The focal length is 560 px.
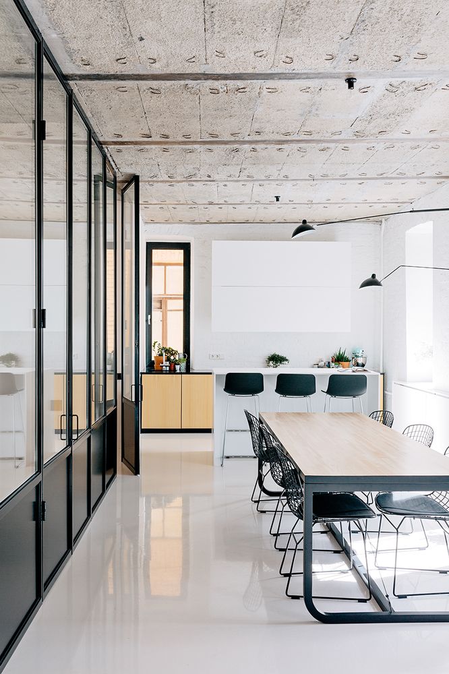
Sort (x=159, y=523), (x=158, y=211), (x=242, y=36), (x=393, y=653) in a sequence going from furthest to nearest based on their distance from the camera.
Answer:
1. (x=158, y=211)
2. (x=159, y=523)
3. (x=242, y=36)
4. (x=393, y=653)

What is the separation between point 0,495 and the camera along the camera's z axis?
247cm

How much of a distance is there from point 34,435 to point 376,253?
676 centimetres

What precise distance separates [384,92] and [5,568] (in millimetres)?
3749

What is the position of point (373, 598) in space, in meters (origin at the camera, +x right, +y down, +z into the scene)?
(0.86, 1.51, 3.25)

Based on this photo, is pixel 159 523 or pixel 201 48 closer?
pixel 201 48

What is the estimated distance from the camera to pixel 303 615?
3.06 m

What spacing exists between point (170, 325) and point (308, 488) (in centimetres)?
606

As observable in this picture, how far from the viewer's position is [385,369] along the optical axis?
27.0ft

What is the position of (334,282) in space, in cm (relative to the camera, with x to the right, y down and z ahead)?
(158, -78, 809)

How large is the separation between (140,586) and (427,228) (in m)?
5.67

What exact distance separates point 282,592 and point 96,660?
3.90ft

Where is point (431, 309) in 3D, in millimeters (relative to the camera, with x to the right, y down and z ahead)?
(2702, -365, 7348)

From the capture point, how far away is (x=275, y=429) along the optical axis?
4.61m

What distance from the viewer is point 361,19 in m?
3.01

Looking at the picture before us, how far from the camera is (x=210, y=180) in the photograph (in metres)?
6.21

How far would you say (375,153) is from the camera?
527 centimetres

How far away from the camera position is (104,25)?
3.07 m

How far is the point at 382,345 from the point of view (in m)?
8.38

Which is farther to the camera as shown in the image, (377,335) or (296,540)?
(377,335)

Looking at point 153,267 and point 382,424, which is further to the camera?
point 153,267

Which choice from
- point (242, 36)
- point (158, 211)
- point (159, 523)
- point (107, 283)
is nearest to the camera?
point (242, 36)

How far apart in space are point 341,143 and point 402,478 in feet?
10.4
